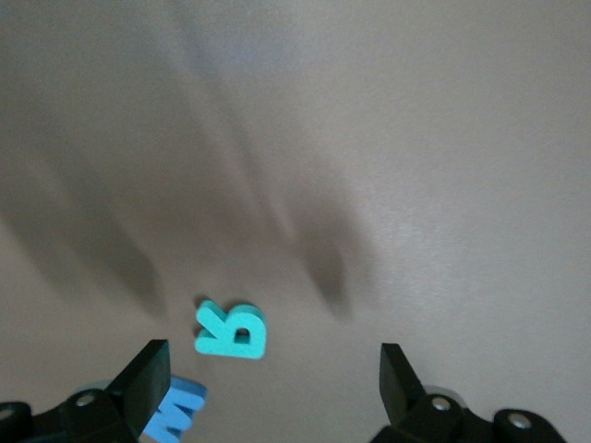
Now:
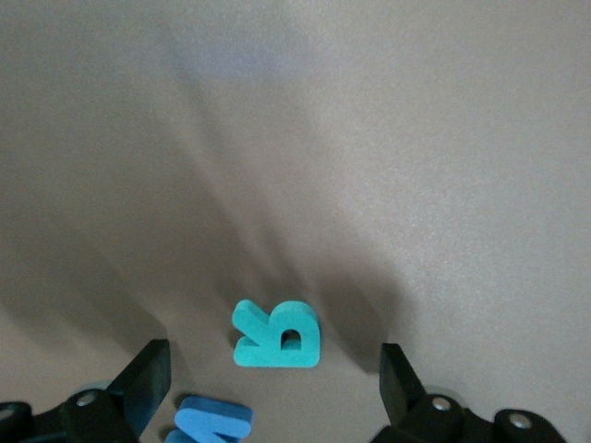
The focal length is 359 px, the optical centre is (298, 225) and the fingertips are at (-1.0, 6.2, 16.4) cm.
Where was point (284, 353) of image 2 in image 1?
[236, 346]
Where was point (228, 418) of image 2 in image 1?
[187, 393]
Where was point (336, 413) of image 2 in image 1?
[274, 396]
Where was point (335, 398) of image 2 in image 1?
[274, 383]
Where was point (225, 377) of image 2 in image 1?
[187, 360]
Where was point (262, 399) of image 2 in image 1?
[215, 379]
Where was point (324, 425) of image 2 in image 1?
[264, 403]
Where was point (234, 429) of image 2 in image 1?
[191, 402]
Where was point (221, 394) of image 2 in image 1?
[182, 373]
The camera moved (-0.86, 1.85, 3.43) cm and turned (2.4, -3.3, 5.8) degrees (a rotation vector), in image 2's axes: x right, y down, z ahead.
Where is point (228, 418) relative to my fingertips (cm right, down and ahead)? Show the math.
In image 1: (187, 393)
Lens distortion: small
Without the rotation = (187, 393) rotated by (-2.4, 3.3, -5.8) degrees = (225, 419)
Disparity in x = 225 - 228 = -3 px, too small to triangulate
Depth ≈ 14.8 cm
Right of the camera = (x - centre x) · depth / focal length = (228 - 298) · 14.8 / 359 = -2.9 cm
Down from the camera = (y - centre y) · depth / focal length = (418 - 225) · 14.8 / 359 = 8.0 cm
Offset = (right, down, depth) - fingertips = (-2.9, 8.0, 14.8) - (-1.0, 6.2, 16.4) = (-1.9, 1.8, -1.6) cm
Between the fingers? maybe
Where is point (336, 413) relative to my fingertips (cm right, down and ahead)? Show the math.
In image 1: (274, 396)
Lens distortion: small
Without the rotation = (274, 396) rotated by (-2.4, 3.3, -5.8) degrees = (313, 415)
Disparity in x = 313 - 336 = -23 px
Pixels from centre = 313 - 298 = 15 px
Depth = (focal length · move right - pixels from centre · move ahead) / disparity = (359 · (-0.86) - 15 · 3.43) / (-23) = (-308.74 - 51.45) / (-23) = -360.19 / (-23) = 15.7 cm
Right of the camera = (x - centre x) · depth / focal length = (336 - 298) · 15.7 / 359 = 1.7 cm
Down from the camera = (y - centre y) · depth / focal length = (413 - 225) · 15.7 / 359 = 8.2 cm
Offset = (right, down, depth) - fingertips = (1.7, 8.2, 15.7) - (-1.0, 6.2, 16.4) = (2.7, 2.0, -0.7) cm
Between the fingers? no
